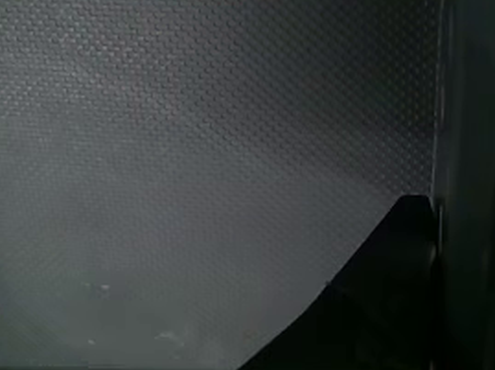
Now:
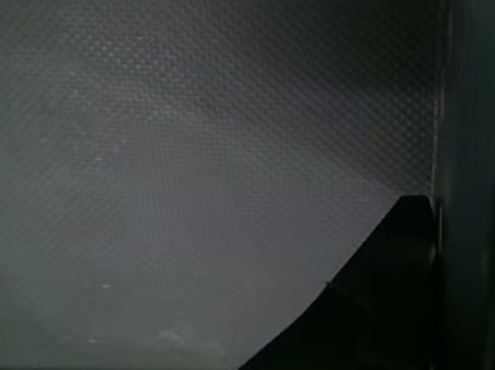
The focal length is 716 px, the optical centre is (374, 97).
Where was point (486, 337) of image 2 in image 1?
on the gripper
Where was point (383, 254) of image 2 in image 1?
on the gripper
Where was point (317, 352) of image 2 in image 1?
on the gripper
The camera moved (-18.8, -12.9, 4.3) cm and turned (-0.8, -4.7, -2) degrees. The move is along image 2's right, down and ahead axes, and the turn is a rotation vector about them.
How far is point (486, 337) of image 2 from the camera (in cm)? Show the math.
In image 1: it moves with the camera, so can't triangulate
Estimated depth ≈ 7.2 cm
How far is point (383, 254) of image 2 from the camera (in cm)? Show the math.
In image 1: it moves with the camera, so can't triangulate
Estimated depth ≈ 8.2 cm
